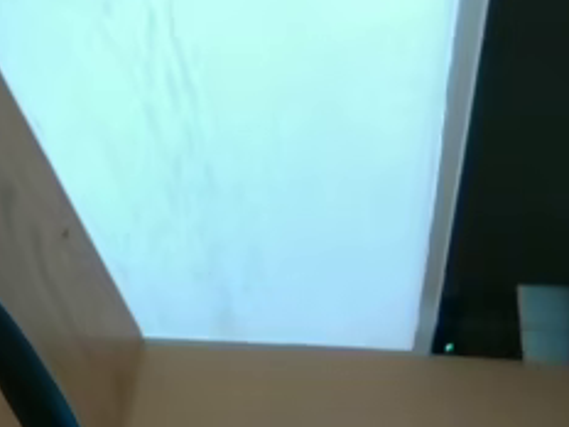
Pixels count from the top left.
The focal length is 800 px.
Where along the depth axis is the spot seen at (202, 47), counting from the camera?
From the lens, the spot seen at (202, 47) is about 24.3 inches away.
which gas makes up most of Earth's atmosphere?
nitrogen
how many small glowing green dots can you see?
just one
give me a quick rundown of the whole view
A bright, bluish-white panel with faint streaks fills most of the view, with tan wood-like surfaces along the left and bottom. A grey strip edges its right side, and beyond that is a very dark area with a small green light and a pale grey patch. Part of a dark curved object pokes in at the bottom left.
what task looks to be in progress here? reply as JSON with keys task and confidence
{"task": "unclear, no object is visibly being handled", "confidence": "low"}
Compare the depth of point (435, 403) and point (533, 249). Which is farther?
In this photo, of point (435, 403) and point (533, 249), the more distant one is point (533, 249).
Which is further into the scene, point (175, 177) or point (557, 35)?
As for point (175, 177) and point (557, 35), the farther away is point (557, 35).
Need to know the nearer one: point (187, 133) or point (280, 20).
In the depth comparison of point (187, 133) and point (280, 20), the closer one is point (280, 20).
